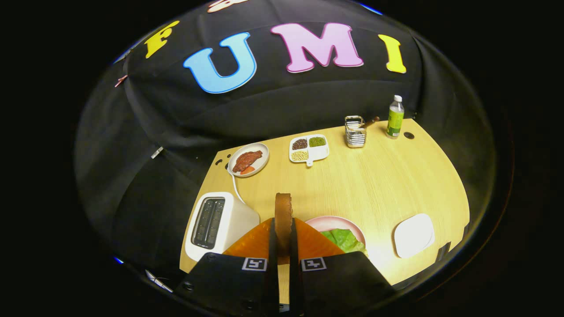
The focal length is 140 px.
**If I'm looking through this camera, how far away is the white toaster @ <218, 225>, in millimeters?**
247

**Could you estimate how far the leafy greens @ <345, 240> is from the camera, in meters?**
0.272

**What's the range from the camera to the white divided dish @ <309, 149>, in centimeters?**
56.7

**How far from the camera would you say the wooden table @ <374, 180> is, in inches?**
15.5

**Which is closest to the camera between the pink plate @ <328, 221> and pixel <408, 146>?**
pink plate @ <328, 221>

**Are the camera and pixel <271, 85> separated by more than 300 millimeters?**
yes

